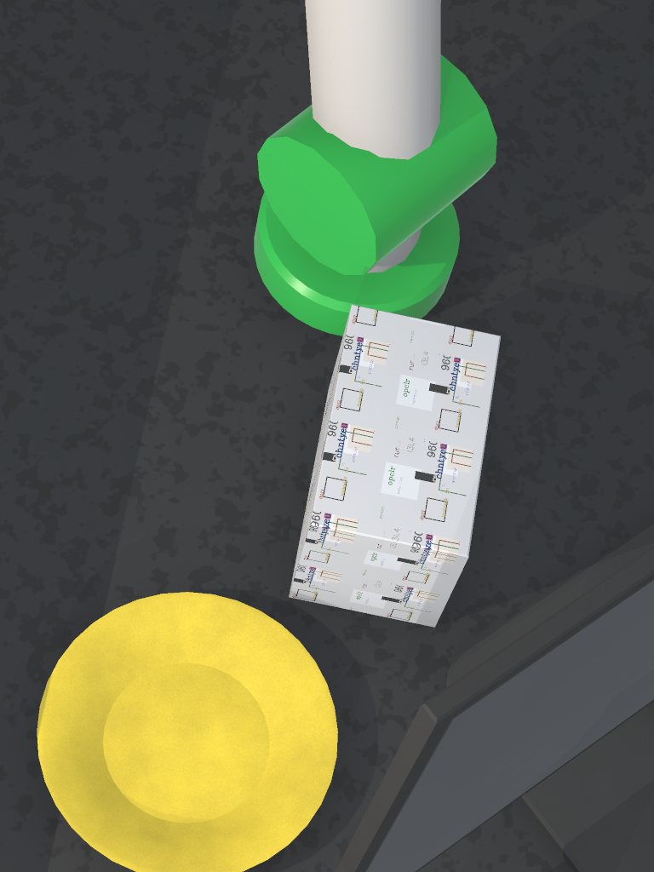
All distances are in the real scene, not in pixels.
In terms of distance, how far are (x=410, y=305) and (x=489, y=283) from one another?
0.240 feet

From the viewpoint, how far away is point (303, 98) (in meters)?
1.241

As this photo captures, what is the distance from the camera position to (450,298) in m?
1.188

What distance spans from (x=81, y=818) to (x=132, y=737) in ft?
0.182

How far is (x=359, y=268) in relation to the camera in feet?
3.583

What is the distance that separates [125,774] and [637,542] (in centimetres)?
31.5

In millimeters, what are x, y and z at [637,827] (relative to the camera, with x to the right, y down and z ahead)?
(163, 205, 1044)

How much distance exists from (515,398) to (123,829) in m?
0.344

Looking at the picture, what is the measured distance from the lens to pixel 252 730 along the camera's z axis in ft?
3.435

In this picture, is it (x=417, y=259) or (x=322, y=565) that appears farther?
(x=417, y=259)

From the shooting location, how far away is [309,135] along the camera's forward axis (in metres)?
1.056

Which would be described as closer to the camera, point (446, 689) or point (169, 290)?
point (446, 689)

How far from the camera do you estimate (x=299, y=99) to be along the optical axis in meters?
1.240

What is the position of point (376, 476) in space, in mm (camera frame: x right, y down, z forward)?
(25, 21, 1018)

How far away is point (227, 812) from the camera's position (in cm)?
102.5

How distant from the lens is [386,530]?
3.297 ft

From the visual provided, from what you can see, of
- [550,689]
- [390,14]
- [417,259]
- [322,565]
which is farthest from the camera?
[417,259]
